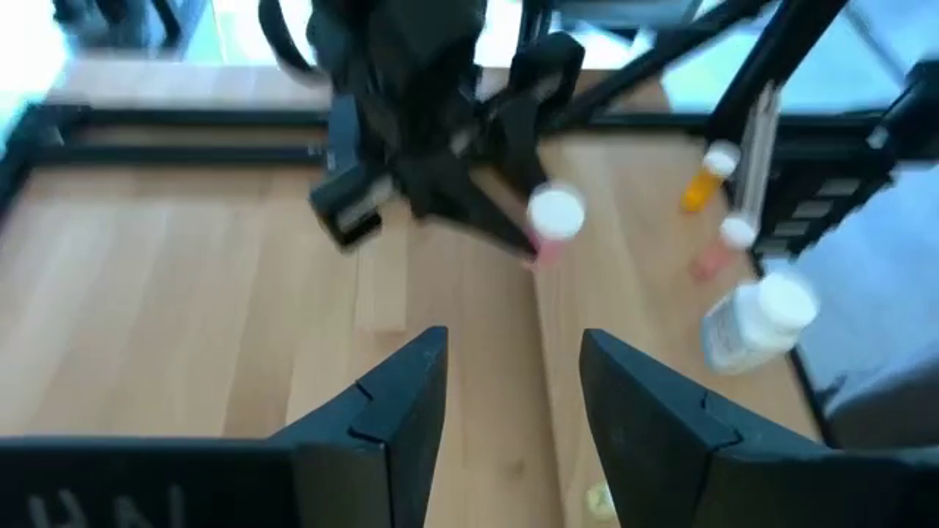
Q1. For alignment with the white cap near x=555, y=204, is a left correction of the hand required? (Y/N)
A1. N.

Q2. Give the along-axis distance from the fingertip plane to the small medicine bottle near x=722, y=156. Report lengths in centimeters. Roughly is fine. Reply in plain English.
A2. The approach depth from the fingertips to the small medicine bottle near x=722, y=156 is about 32 centimeters.

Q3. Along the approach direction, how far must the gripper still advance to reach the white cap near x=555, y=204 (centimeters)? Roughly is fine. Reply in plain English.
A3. To be level with the white cap near x=555, y=204, the gripper must still advance 14 centimeters.

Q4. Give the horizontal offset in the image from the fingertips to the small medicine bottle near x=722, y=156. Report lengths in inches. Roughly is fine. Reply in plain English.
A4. The side offset from the fingertips to the small medicine bottle near x=722, y=156 works out to 8 inches right.

